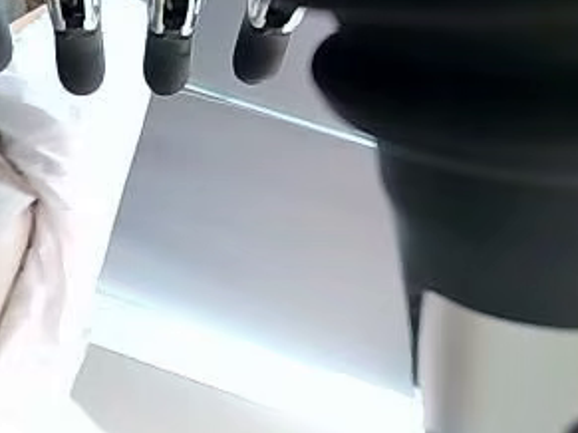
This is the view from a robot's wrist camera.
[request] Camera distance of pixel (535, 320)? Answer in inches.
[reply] 3 inches or so.
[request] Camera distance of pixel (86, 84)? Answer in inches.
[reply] 6 inches or so.
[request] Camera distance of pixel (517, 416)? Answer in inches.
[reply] 3 inches or so.
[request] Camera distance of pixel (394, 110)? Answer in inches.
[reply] 3 inches or so.
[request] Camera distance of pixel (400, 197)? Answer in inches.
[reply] 3 inches or so.
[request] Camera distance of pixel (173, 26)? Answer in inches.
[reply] 6 inches or so.
